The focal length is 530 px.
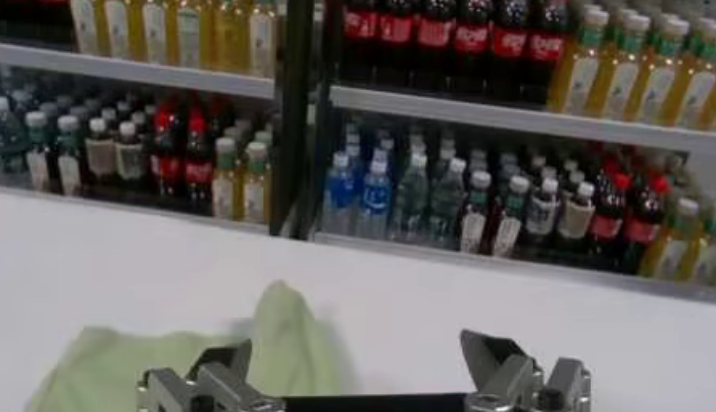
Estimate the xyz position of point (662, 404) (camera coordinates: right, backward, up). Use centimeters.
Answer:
(17.6, -30.3, -11.5)

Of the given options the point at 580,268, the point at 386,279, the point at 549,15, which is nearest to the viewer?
the point at 386,279

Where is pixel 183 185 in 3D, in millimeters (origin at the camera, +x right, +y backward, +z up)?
(-395, -1202, 46)

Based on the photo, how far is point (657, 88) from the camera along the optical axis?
1028 millimetres

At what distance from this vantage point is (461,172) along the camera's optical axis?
1.113 m

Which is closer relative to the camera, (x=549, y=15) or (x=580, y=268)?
(x=549, y=15)

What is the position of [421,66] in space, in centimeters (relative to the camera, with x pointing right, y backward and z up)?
(12.4, -106.9, 27.4)

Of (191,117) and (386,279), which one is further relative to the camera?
(191,117)

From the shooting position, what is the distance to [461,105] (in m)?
1.039

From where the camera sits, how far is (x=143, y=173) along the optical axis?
119.3 centimetres

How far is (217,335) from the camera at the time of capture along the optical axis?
31.0 centimetres

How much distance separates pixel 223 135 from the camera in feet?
3.895

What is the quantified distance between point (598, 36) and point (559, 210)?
35.5 cm

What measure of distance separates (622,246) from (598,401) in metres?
0.956

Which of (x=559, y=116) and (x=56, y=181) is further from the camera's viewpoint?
(x=56, y=181)

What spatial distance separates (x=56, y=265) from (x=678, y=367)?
410mm

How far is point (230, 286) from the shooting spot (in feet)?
1.160

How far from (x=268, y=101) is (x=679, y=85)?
0.877 metres

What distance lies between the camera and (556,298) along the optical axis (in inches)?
15.08

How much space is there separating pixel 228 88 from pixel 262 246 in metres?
0.760

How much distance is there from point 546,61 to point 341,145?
0.466m

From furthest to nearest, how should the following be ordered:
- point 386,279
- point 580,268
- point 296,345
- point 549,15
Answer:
point 580,268 > point 549,15 > point 386,279 > point 296,345

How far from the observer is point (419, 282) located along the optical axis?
37.9 cm
